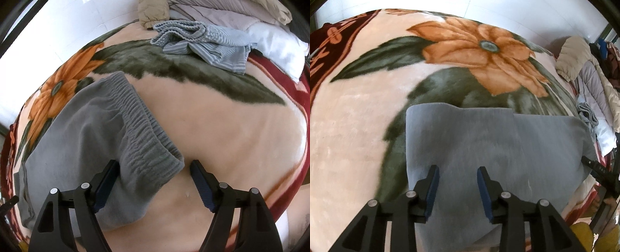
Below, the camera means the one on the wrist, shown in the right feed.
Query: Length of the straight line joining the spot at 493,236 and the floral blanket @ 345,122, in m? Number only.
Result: 0.24
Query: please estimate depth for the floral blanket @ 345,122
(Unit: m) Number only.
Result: 0.12
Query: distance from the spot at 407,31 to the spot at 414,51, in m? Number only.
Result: 0.13
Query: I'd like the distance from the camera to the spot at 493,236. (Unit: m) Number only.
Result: 0.11
